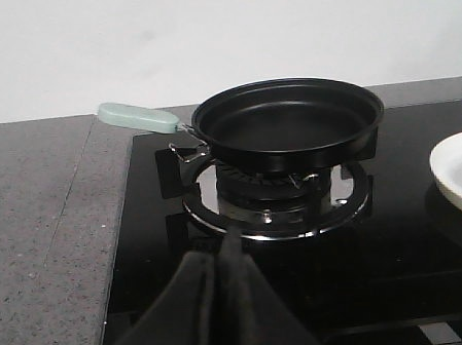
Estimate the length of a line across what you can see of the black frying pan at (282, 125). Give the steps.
True span ≈ 15.3 cm
Opposite edges: (192, 126), (377, 126)
Span in pixels = 377 − 192 = 185 px
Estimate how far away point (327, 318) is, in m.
0.340
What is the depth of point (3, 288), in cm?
40.2
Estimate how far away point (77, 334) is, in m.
0.351
